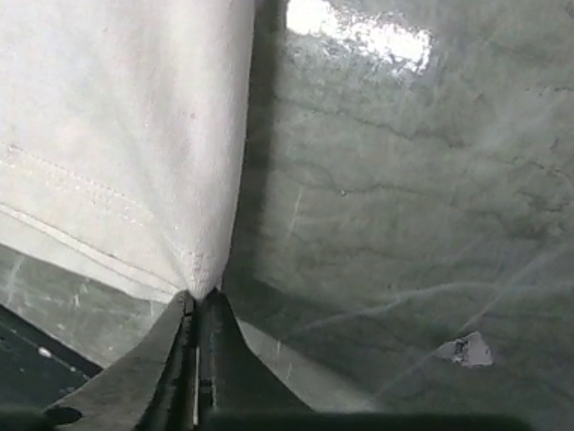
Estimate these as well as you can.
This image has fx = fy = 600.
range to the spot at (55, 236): 16.5 centimetres
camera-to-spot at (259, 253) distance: 14.2 centimetres
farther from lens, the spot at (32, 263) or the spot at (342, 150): the spot at (32, 263)
